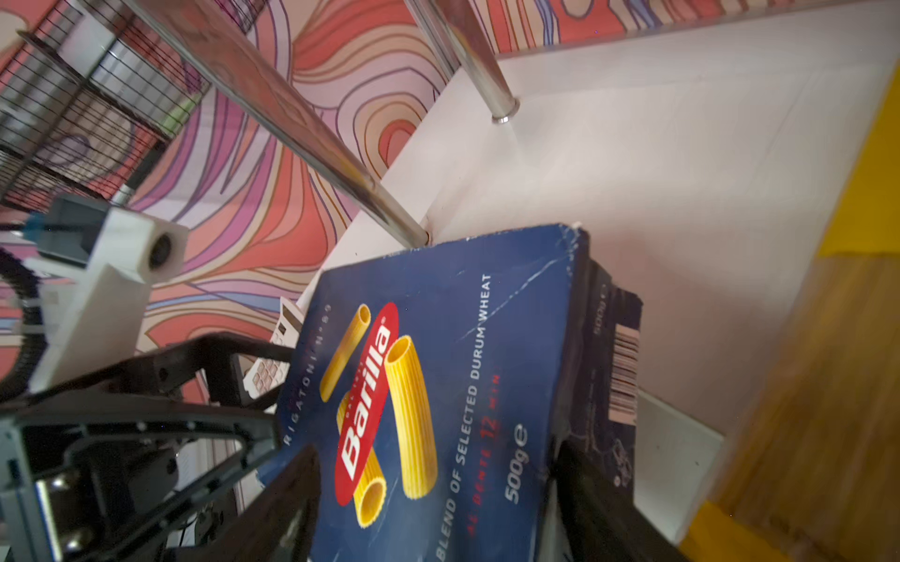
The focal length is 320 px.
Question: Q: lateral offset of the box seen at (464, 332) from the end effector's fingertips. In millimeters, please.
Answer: right by 13 millimetres

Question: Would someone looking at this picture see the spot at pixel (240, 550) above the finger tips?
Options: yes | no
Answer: no

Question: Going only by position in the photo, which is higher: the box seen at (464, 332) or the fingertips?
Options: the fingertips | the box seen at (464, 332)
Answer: the box seen at (464, 332)

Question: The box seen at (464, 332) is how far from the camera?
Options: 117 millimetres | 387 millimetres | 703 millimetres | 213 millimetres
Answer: 117 millimetres

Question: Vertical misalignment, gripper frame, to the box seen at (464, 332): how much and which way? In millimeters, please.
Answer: up by 18 millimetres

